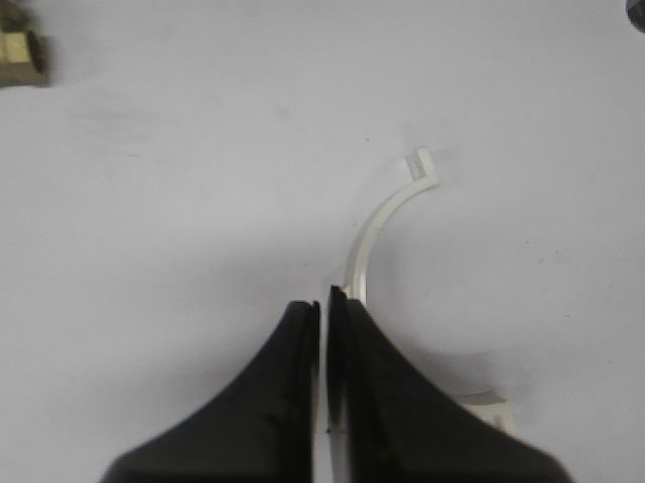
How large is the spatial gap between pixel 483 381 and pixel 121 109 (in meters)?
0.233

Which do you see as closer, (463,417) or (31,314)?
(463,417)

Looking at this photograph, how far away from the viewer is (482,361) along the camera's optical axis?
261 mm

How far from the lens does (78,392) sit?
9.16 inches

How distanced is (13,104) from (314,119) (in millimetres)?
149

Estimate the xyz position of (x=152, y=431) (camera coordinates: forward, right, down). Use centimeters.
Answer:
(23.5, -8.0, 10.0)

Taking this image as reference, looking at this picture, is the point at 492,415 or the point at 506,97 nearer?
the point at 492,415

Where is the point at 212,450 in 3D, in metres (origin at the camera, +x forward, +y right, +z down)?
(0.060, -0.013, 0.028)

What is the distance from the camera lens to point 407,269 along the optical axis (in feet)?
0.863

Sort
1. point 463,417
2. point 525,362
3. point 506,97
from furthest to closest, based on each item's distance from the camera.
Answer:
point 506,97 > point 525,362 > point 463,417

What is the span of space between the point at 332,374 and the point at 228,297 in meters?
0.142

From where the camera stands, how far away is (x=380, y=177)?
0.878 feet

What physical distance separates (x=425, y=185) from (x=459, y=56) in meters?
0.087

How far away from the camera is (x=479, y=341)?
0.263 meters

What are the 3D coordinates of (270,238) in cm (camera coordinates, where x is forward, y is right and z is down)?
(25.5, -2.7, 1.0)

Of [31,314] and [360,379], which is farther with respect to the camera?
[31,314]

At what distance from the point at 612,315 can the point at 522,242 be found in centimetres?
6.4

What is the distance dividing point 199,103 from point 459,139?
0.143 meters

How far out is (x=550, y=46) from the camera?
0.960 feet

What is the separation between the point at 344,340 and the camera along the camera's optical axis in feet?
0.336

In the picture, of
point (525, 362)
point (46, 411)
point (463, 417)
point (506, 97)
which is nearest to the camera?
point (463, 417)

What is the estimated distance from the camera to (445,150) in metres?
0.275

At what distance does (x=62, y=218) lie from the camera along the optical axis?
0.794 feet
